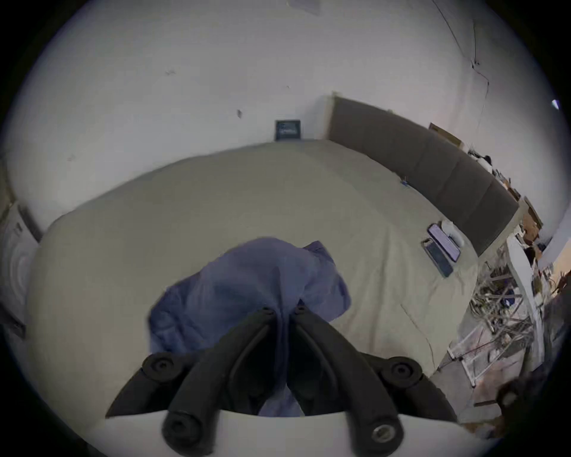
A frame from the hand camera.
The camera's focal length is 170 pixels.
Which is the closer of the two, the point at <412, 182> or the point at <393, 336>?
Options: the point at <412, 182> | the point at <393, 336>
the point at <393, 336>

Is the point at <144, 289> nearer the camera than the point at <227, 103>, or is it the reverse?
Options: the point at <227, 103> | the point at <144, 289>
the point at <144, 289>

How much distance lies between the point at <412, 182> and the point at <244, 184>, point to point?
Options: 70.3 centimeters | 107.2 centimeters | 46.1 centimeters
70.3 centimeters

Which has the larger distance to the camera, the point at <198, 147> or the point at <244, 184>?
Options: the point at <244, 184> | the point at <198, 147>
the point at <198, 147>

How far from the camera would you say the point at <350, 239> is?
Options: 40.5 centimeters | 63.3 centimeters
40.5 centimeters

how far between the point at <227, 103> and the point at <350, 239>
Options: 82.6 centimeters | 39.2 centimeters
82.6 centimeters

